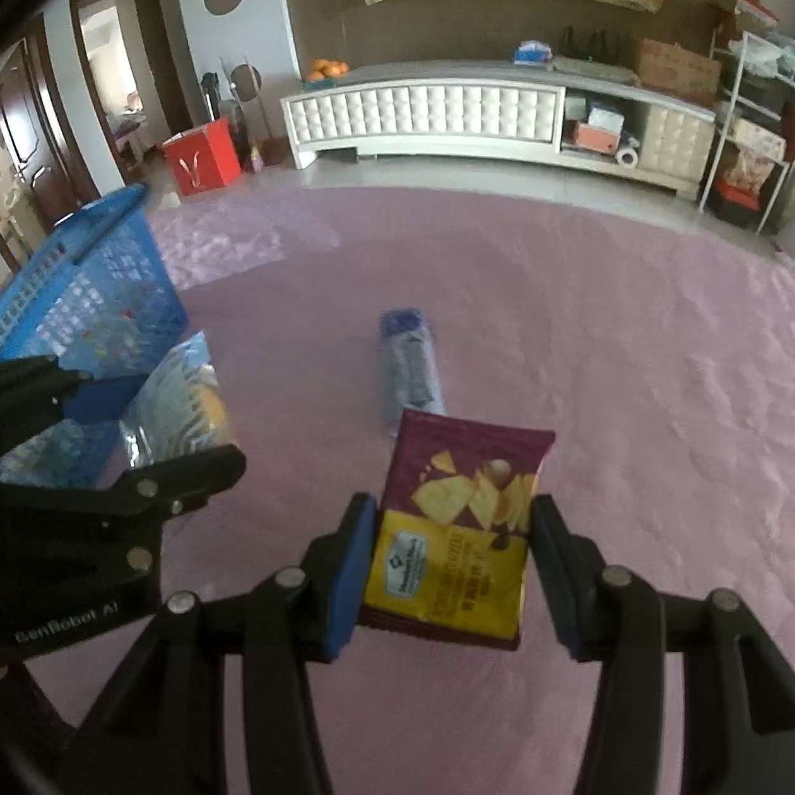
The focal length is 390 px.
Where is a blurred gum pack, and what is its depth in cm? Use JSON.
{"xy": [410, 366], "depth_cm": 20.8}
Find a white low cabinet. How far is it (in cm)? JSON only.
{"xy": [482, 123], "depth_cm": 115.0}
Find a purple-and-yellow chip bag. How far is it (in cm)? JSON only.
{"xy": [460, 530], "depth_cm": 11.0}
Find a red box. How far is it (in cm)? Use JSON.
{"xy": [202, 158], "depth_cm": 128.7}
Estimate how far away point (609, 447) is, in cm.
19.6
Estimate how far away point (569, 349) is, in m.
0.232
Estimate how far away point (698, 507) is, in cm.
17.3
